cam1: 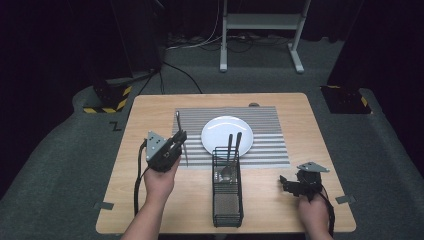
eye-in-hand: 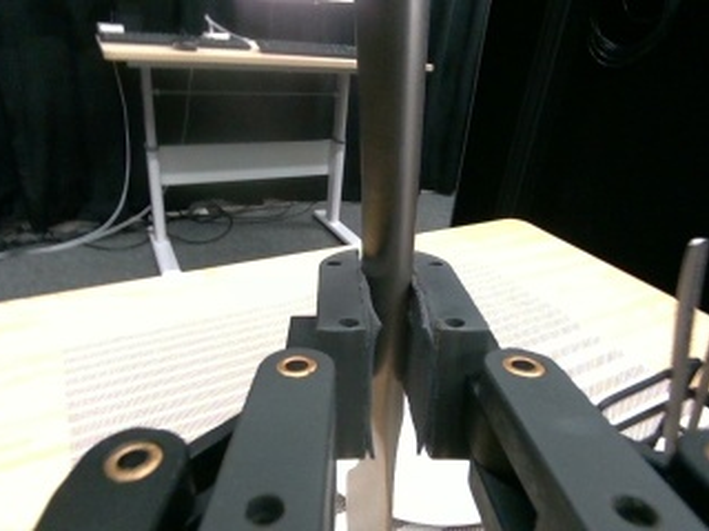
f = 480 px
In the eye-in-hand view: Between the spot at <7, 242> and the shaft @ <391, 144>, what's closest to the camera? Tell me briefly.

It's the shaft @ <391, 144>.

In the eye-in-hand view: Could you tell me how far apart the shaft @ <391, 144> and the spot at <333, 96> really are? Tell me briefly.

My estimate is 207 centimetres.

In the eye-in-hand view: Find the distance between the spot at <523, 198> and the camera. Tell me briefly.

It's 154 centimetres away.

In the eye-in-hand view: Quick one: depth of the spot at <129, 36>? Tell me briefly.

Depth: 138 centimetres.

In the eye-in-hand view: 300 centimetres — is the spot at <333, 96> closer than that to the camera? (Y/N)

Y

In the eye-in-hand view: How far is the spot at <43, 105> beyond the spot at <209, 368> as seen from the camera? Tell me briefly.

Estimated 127 centimetres.

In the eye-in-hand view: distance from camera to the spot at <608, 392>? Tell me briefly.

It's about 40 centimetres away.

